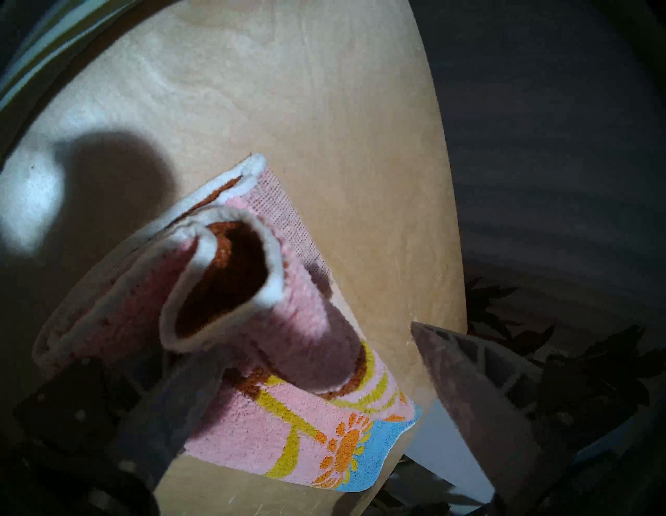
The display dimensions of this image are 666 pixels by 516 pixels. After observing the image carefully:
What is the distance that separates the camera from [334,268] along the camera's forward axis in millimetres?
185

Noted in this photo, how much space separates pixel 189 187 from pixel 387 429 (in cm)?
32.9

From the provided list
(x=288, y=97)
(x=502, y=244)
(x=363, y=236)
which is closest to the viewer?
(x=288, y=97)

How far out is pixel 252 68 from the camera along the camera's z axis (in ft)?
0.359

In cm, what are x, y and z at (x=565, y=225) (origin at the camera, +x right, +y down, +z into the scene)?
(77.6, -10.0, 71.0)

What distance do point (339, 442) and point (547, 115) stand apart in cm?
83.3

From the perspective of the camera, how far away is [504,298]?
106.1cm

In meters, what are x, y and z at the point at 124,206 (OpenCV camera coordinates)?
(-0.079, -0.019, 0.088)

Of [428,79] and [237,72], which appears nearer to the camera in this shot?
[237,72]

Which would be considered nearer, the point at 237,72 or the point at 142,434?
the point at 142,434

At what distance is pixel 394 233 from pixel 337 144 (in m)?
0.106

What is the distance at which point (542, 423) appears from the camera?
0.148ft

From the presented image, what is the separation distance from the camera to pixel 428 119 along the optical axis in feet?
0.759

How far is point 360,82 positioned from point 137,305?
17.9 cm

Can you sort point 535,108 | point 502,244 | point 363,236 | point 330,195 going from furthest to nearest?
point 502,244, point 535,108, point 363,236, point 330,195

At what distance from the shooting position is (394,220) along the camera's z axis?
22.8 centimetres

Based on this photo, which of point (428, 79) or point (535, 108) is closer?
point (428, 79)

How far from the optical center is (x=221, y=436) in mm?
113

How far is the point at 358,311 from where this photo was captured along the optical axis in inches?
8.74

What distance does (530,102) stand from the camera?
1.770 ft

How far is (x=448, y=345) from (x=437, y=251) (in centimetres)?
25.8

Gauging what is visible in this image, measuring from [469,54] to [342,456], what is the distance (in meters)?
0.860

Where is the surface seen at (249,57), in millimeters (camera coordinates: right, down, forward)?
(-37, -94, 107)
